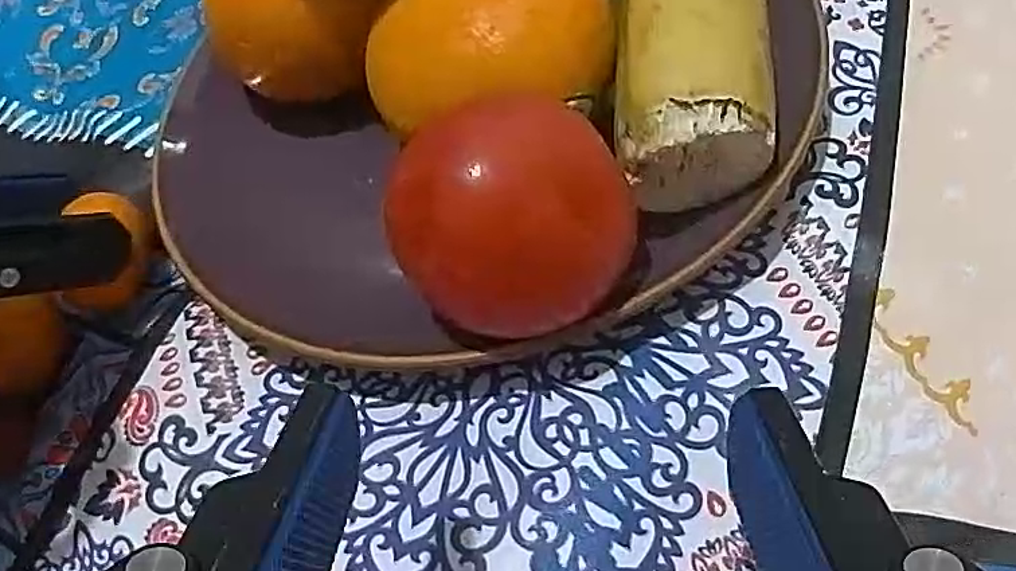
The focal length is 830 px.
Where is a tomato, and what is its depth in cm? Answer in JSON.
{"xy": [514, 214], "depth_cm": 15.2}
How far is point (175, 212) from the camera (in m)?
0.217
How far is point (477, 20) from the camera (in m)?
0.186
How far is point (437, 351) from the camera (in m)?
0.173
